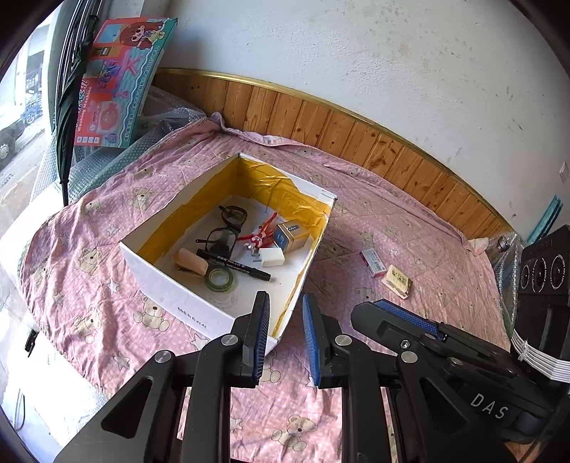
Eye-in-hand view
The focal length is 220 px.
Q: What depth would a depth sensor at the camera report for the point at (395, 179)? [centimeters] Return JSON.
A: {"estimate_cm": 71.2}
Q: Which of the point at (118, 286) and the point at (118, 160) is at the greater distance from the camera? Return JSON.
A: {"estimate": "point at (118, 160)"}
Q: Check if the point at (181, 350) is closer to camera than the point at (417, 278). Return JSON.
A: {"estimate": true}
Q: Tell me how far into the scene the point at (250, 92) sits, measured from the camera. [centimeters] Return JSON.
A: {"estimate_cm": 62.1}
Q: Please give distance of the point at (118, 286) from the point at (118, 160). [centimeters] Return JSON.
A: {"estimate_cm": 39.5}
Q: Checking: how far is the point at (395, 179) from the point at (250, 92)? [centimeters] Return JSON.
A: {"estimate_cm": 60.4}
